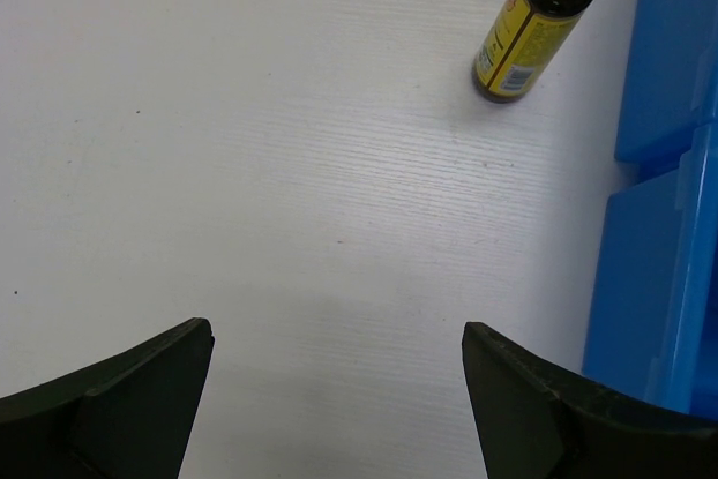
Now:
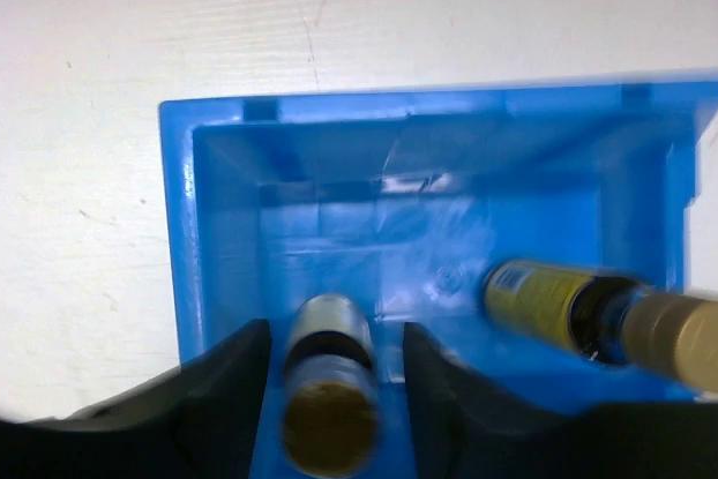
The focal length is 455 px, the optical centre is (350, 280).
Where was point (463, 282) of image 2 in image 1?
out of view
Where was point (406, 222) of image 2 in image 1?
out of view
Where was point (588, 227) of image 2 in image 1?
out of view
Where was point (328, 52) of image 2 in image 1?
out of view
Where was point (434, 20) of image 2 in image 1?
out of view
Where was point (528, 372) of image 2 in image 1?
out of view
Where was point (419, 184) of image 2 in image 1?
out of view
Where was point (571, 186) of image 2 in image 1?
out of view
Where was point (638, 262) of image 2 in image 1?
out of view
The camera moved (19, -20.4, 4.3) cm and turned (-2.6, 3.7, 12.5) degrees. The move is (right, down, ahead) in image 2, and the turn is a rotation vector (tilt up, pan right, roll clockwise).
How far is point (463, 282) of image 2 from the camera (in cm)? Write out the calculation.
In image 1: out of view, so can't triangulate
Estimated depth ≈ 27.3 cm
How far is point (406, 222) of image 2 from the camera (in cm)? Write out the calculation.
In image 1: out of view, so can't triangulate
Estimated depth ≈ 27.0 cm
